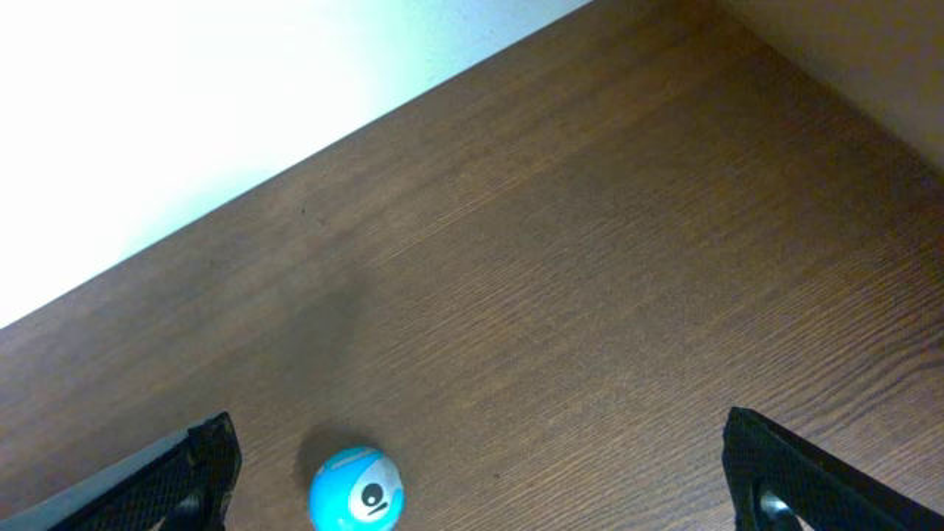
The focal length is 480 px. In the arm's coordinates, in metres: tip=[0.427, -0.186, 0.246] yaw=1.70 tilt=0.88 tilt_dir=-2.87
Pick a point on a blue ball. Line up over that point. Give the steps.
Blue ball: at (354, 494)
Spot straight below the gripper: (529, 473)
Gap right in the image ≈ -0.101 m
Gap up in the image ≈ -0.014 m
Image right, in the arm's axes = (cos(yaw), sin(yaw)) = (cos(1.70), sin(1.70)) = (-0.129, 0.992)
Image up, in the arm's axes = (-sin(yaw), cos(yaw)) = (-0.992, -0.129)
Move = gap right × image right + gap up × image up = -0.101 × (-0.129, 0.992) + (-0.014) × (-0.992, -0.129) = (0.027, -0.098) m
New position = tip + move = (0.427, -0.186) + (0.027, -0.098) = (0.454, -0.284) m
Distance to move = √(0.027² + (-0.098)²) = 0.102 m
Lined up to begin with (within 0.02 m)? 0.102 ≥ 0.02, so no
